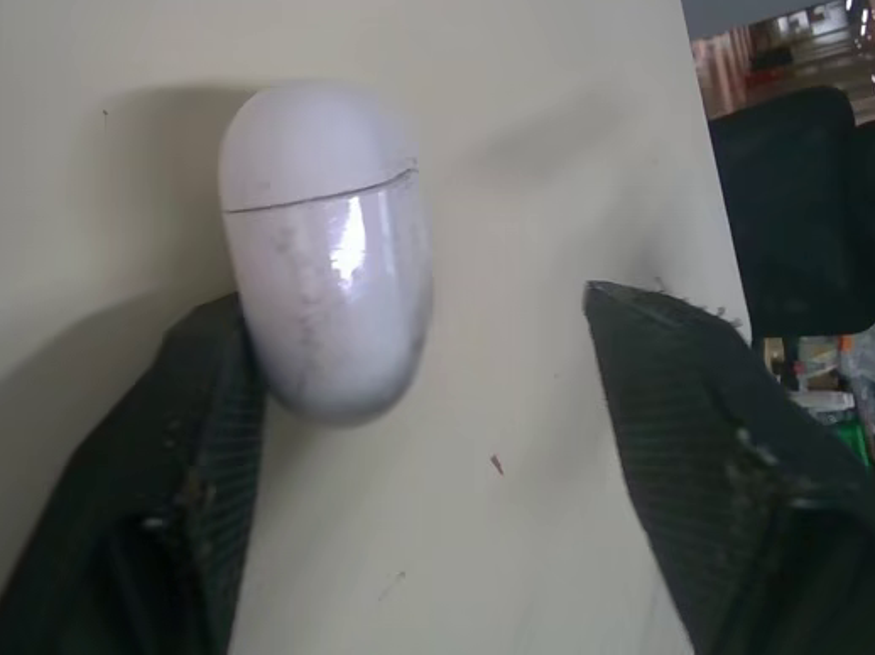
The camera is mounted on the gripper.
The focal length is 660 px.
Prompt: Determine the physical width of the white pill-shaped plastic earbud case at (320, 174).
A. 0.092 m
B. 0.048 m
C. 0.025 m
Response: C

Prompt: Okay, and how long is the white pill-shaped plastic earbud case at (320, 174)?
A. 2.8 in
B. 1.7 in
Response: B

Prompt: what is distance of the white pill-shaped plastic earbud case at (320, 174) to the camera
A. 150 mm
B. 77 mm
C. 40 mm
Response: B

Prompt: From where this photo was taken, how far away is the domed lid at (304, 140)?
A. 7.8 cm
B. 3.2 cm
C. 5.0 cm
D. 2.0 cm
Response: A

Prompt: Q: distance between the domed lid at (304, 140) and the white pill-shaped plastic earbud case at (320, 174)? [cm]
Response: 0.5 cm

